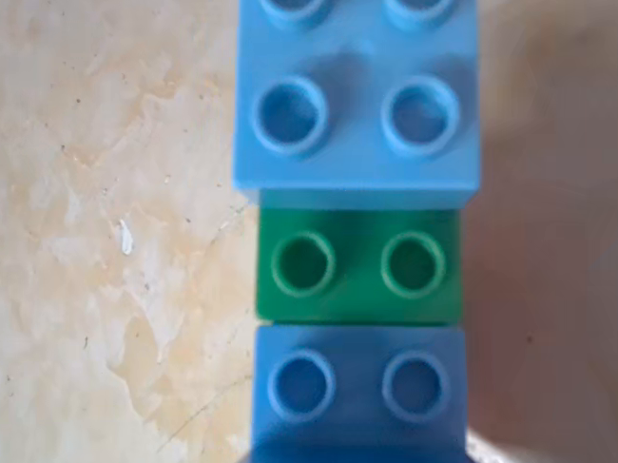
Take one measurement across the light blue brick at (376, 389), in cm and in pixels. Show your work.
Real size ≈ 3.1 cm
Edge pixels: (254, 388), (466, 391)
Size in pixels = √((466 - 254)² + (391 - 388)²) = 212 px
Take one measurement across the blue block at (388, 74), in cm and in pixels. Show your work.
Real size ≈ 3.3 cm
Edge pixels: (238, 74), (476, 74)
Size in pixels = 476 - 238 = 238 px
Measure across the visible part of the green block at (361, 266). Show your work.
Real size ≈ 3.1 cm
Edge pixels: (258, 266), (459, 267)
Size in pixels = √((459 - 258)² + (267 - 266)²) = 201 px
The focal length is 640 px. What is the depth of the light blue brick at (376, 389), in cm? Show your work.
Depth = focal length · real size / size in pixels = 640 · 3.1 / 212 = 9.4 cm
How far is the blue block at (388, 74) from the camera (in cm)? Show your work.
Depth = focal length · real size / size in pixels = 640 · 3.3 / 238 = 8.9 cm
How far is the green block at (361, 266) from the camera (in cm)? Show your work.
Depth = focal length · real size / size in pixels = 640 · 3.1 / 201 = 9.9 cm
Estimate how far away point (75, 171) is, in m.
0.31
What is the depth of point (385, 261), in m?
0.10
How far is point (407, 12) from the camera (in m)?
0.09
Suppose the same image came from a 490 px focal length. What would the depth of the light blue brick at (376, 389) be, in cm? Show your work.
Depth = focal length · real size / size in pixels = 490 · 3.1 / 212 = 7.2 cm
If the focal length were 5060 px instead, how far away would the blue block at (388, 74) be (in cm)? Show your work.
Depth = focal length · real size / size in pixels = 5060 · 3.3 / 238 = 70.2 cm
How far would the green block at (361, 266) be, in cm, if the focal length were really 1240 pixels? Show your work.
Depth = focal length · real size / size in pixels = 1240 · 3.1 / 201 = 19.1 cm
